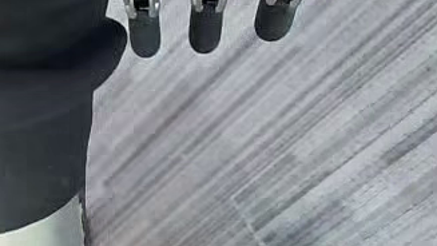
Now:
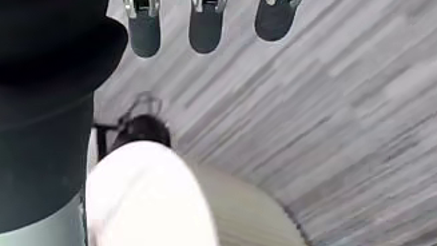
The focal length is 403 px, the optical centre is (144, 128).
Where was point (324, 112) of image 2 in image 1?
hidden
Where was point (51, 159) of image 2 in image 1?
on the gripper
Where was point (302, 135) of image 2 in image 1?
hidden
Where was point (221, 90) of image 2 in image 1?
hidden
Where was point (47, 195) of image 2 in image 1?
on the gripper
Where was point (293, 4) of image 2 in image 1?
on the gripper
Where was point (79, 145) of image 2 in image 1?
on the gripper
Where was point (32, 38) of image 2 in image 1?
on the gripper
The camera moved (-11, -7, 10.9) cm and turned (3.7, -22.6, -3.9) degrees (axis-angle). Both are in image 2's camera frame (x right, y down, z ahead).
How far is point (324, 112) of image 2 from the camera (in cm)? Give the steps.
Match in image 1: hidden, so can't triangulate
Estimated depth ≈ 76.1 cm
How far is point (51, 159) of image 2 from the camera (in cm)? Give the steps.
Match in image 1: it moves with the camera, so can't triangulate
Estimated depth ≈ 6.9 cm
